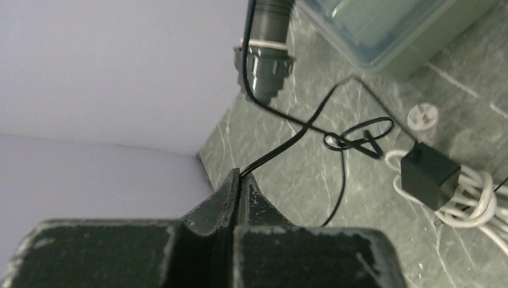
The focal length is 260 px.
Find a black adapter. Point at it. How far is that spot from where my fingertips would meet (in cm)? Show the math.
Where the fingertips would meet: pixel (242, 176), depth ~ 14.9 cm
Black adapter: pixel (429, 170), depth ~ 25.5 cm
Ahead = object depth - fingertip depth = 25.5 - 14.9 = 10.6 cm
Right of the fingertips ~ 18.1 cm
Down from the fingertips ~ 0.7 cm
Straight-line distance = sqrt(ahead**2 + right**2 + down**2) = sqrt(10.6**2 + 18.1**2 + 0.7**2) = 21.0 cm
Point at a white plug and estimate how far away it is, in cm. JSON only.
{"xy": [422, 115], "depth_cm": 31.1}
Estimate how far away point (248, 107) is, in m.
0.624
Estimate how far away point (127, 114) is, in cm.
57.8
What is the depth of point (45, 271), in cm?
3.0
